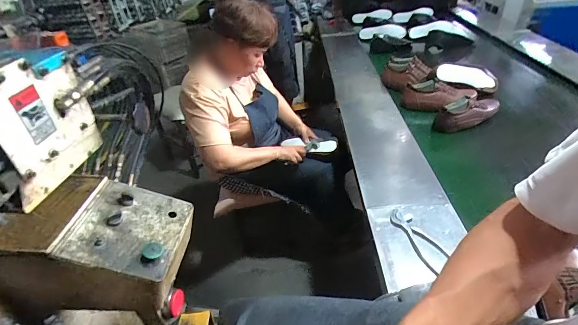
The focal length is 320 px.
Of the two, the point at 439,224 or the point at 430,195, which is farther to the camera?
the point at 430,195

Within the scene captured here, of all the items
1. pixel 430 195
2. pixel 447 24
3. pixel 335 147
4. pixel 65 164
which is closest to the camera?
pixel 65 164

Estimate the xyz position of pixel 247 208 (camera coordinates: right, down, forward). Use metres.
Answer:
(-0.183, 0.203, 1.397)

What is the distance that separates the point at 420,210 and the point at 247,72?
0.758 meters

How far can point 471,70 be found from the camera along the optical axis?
141.8 cm

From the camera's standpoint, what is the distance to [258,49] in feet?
3.687

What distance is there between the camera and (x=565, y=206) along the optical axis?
0.984ft

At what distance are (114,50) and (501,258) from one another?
878mm

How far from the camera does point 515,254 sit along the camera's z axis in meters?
0.330

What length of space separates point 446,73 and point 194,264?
55.85 inches

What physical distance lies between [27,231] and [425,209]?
0.917 metres

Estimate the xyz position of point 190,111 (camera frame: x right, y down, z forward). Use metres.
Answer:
(-0.328, -0.169, 1.061)

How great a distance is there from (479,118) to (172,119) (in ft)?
4.947

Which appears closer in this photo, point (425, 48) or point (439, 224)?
point (439, 224)

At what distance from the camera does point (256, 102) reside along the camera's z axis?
1172mm

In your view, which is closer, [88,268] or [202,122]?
[88,268]

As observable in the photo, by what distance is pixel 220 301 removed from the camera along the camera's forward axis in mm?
1491

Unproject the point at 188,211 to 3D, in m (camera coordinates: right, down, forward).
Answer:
(-0.259, 0.124, 0.821)

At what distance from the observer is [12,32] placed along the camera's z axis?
0.530 m

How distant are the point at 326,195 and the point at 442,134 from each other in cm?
51.6

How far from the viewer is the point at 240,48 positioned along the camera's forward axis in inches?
40.53

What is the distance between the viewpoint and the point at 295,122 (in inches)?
55.90

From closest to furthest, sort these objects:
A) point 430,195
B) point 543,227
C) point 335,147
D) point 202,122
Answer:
point 543,227 < point 430,195 < point 202,122 < point 335,147
